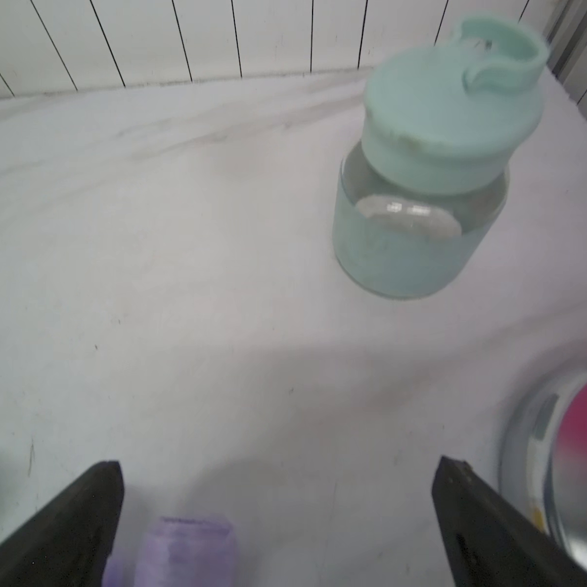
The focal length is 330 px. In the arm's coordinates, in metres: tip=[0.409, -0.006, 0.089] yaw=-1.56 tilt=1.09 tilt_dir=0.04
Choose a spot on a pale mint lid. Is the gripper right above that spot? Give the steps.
Pale mint lid: at (428, 168)
Spot straight below the gripper: (285, 505)
Offset right in the picture ≈ 0.061 m
Offset up in the picture ≈ 0.102 m
Picture right, in the arm's axes = (cos(yaw), sin(yaw)) = (cos(-1.56), sin(-1.56)) = (0.011, -1.000)
Picture up, in the arm's axes = (-sin(yaw), cos(yaw)) = (1.000, 0.011)
Move = offset right × picture right + offset up × picture up = 0.061 × (0.011, -1.000) + 0.102 × (1.000, 0.011) = (0.103, -0.060) m
New position = tip + move = (0.409, -0.006) + (0.103, -0.060) = (0.512, -0.066) m
Length of the move = √(0.103² + (-0.060)²) = 0.119 m
Lined up (within 0.02 m)? 0.119 ≥ 0.02, so no
